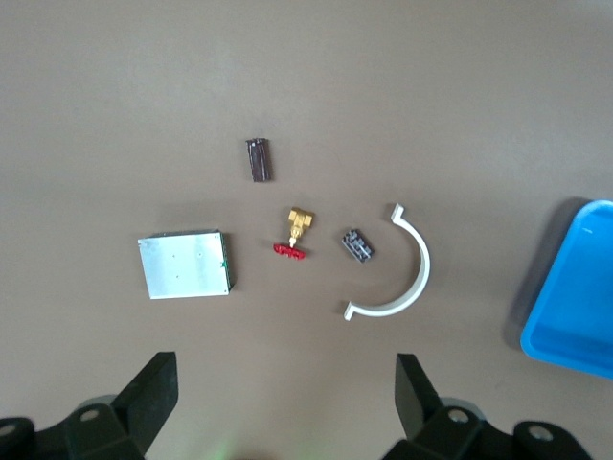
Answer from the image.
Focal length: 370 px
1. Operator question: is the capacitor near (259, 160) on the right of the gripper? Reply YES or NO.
NO
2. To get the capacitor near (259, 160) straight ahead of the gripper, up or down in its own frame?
up
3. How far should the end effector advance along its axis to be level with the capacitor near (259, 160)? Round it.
39 centimeters
